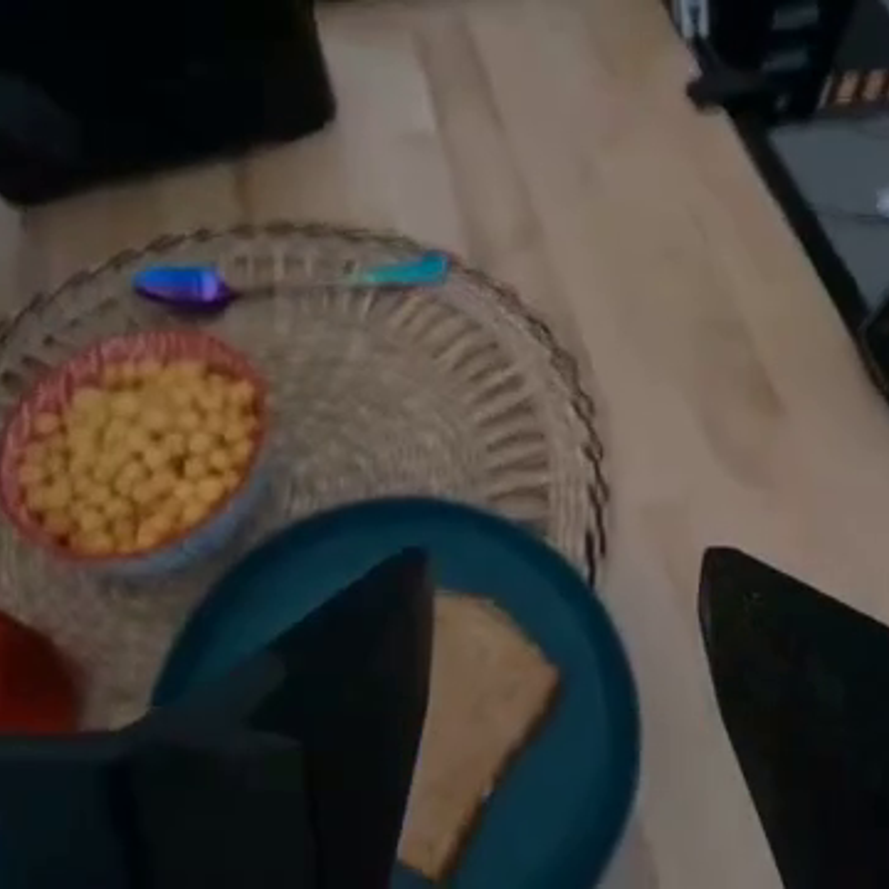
Input: whats the distance gripper tips -> the plate at 561,648
Output: 24.9 centimeters
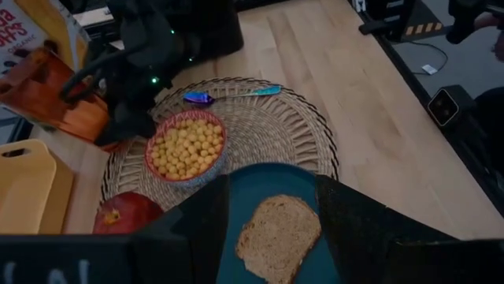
Input: whats the distance gripper tips -> the plate at 252,189
Output: 25.3 centimeters
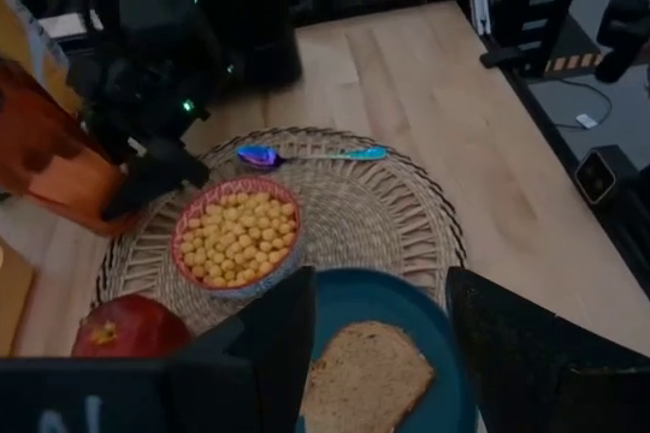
Input: whats the distance gripper tips -> the toast at 368,379
Output: 22.8 centimeters
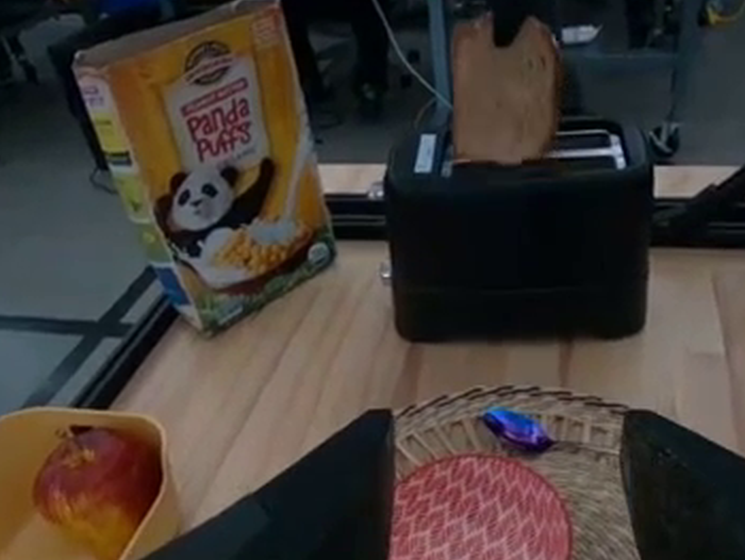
Input: whats the distance gripper tips -> the bowl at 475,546
Output: 30.0 centimeters
